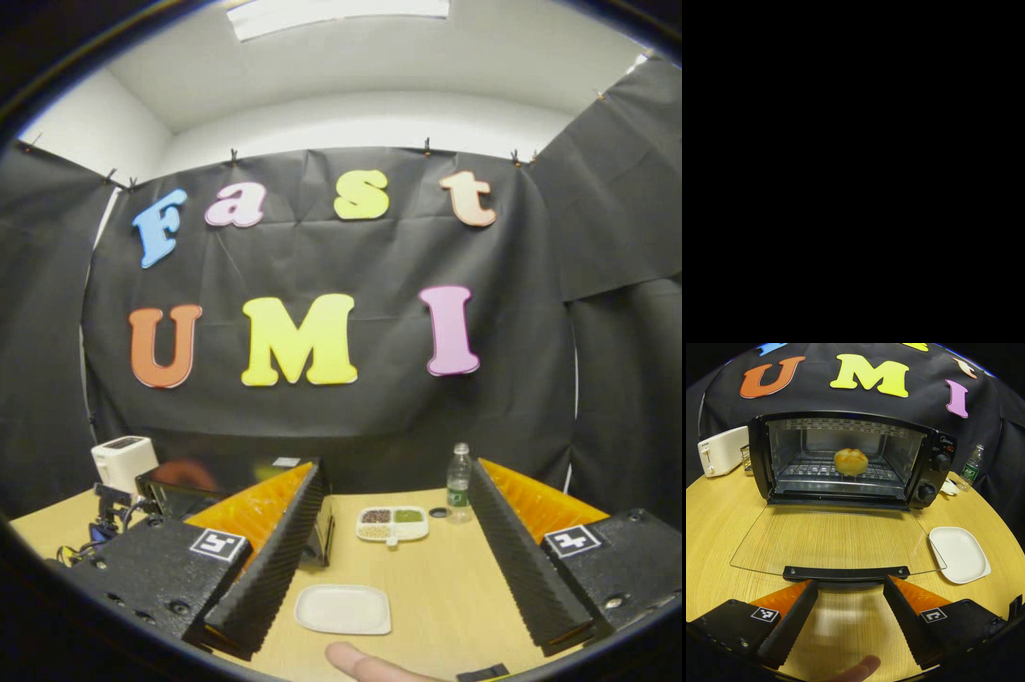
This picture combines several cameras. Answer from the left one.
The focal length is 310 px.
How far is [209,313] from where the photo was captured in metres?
0.942

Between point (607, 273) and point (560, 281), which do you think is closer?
point (607, 273)

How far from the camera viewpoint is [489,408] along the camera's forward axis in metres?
0.820

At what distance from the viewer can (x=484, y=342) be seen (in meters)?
0.850

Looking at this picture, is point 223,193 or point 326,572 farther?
point 223,193

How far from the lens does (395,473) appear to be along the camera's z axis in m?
0.818

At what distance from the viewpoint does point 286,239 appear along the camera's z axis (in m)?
0.971

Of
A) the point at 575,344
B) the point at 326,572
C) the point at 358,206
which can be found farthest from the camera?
the point at 358,206

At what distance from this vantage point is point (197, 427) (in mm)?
877

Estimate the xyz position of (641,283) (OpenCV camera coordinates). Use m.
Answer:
(0.741, -0.179, 0.456)

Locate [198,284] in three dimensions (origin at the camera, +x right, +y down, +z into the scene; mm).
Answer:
(-506, -221, 961)

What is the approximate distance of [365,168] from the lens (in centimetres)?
99.7

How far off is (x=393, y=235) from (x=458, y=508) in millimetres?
922

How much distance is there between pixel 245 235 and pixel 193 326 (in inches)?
15.48

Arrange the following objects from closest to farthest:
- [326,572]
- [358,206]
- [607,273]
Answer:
1. [326,572]
2. [607,273]
3. [358,206]

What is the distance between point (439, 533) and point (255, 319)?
840 millimetres

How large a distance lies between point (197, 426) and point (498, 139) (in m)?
1.852

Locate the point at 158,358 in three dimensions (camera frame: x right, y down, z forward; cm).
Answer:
(-64.5, 6.4, 91.1)

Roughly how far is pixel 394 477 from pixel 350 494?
0.149 metres

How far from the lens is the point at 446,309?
0.871m

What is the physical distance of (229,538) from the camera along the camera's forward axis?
0.071 metres

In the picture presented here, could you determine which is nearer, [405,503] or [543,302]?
[405,503]

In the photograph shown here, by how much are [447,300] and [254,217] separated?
752mm
